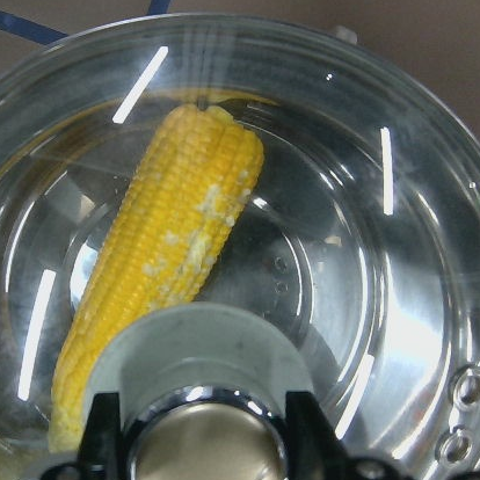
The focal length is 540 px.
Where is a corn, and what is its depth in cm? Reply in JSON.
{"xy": [195, 180], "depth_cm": 22.4}
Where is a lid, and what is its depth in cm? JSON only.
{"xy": [375, 245], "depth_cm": 24.8}
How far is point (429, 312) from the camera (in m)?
0.227
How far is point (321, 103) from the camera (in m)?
0.203
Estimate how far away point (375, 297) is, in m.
0.261
